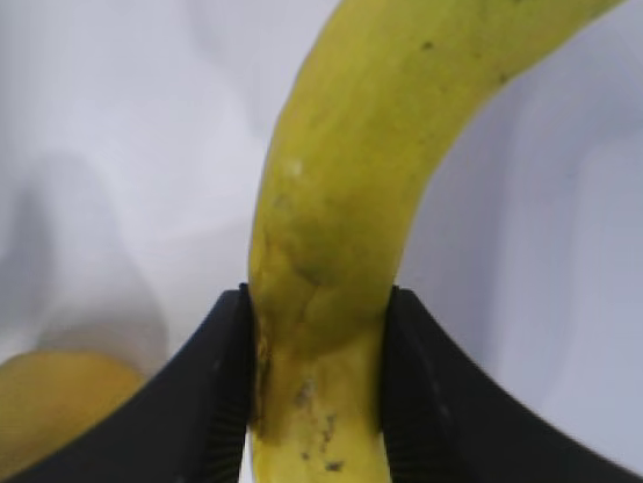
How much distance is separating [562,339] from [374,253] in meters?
0.117

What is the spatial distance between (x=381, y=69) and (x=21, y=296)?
16.5cm

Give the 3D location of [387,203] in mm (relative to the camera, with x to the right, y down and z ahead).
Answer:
(11, -6, 97)

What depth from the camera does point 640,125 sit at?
168mm

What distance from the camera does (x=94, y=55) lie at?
6.78 inches

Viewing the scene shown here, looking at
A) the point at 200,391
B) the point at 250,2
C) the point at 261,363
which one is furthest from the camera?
the point at 250,2

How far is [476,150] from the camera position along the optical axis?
0.173 meters

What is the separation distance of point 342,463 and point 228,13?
12.4 cm

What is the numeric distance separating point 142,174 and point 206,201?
0.022 m

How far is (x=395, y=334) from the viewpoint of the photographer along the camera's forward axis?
0.330 ft

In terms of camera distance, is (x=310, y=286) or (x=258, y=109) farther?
(x=258, y=109)

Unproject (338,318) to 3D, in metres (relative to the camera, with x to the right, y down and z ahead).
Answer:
(0.003, 0.014, 0.103)

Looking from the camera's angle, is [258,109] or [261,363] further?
[258,109]

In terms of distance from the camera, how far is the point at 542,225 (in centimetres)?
17.9

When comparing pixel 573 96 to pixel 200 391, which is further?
pixel 573 96

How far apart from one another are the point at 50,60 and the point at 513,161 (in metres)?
0.146

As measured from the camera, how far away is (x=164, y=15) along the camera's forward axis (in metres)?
0.165

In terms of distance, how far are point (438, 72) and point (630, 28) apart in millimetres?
102

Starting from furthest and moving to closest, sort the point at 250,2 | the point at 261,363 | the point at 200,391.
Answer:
the point at 250,2, the point at 261,363, the point at 200,391

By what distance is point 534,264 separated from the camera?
0.183 metres

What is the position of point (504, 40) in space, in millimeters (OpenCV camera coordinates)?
(29, -32, 91)

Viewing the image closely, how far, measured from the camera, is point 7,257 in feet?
0.646

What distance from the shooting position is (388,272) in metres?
0.106
